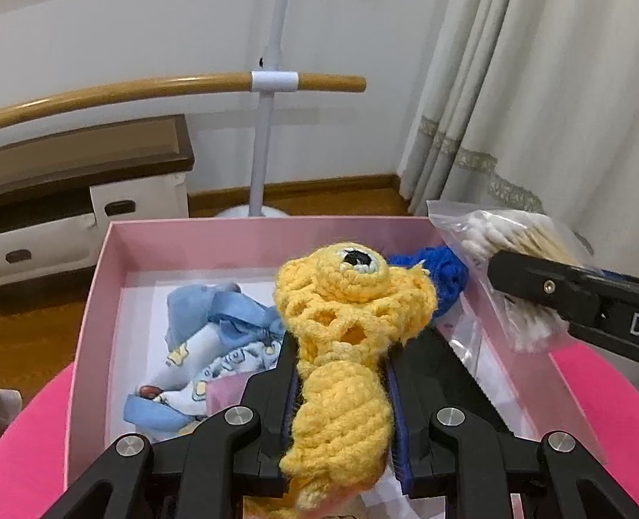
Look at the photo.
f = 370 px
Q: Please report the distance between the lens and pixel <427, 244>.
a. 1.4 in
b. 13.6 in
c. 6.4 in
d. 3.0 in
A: b. 13.6 in
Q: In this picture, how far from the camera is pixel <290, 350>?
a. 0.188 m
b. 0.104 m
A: b. 0.104 m
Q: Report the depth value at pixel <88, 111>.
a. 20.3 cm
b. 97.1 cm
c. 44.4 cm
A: b. 97.1 cm
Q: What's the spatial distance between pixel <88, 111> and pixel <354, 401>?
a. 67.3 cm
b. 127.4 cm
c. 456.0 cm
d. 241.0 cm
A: b. 127.4 cm
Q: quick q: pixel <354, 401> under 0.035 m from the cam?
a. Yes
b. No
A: b. No
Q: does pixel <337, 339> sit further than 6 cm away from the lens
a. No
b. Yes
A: b. Yes
